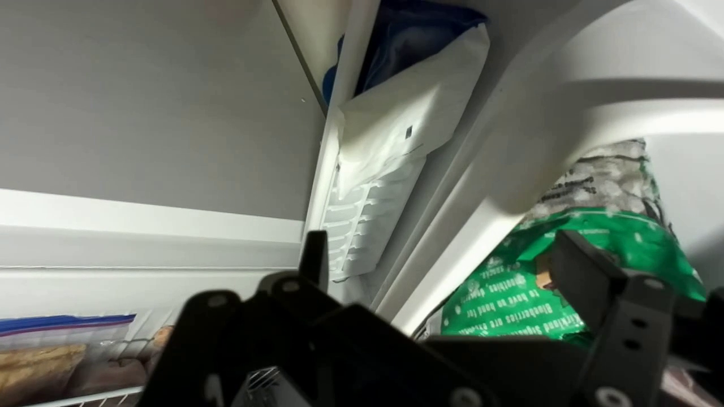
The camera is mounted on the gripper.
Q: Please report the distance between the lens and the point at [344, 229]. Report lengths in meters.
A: ~0.538 meters
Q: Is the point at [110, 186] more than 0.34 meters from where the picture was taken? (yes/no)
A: yes
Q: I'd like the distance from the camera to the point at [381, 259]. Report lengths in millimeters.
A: ~644 millimeters
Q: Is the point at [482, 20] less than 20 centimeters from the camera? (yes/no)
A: no
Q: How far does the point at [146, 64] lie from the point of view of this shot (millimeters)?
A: ~731 millimeters
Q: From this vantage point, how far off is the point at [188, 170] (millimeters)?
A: ~632 millimeters
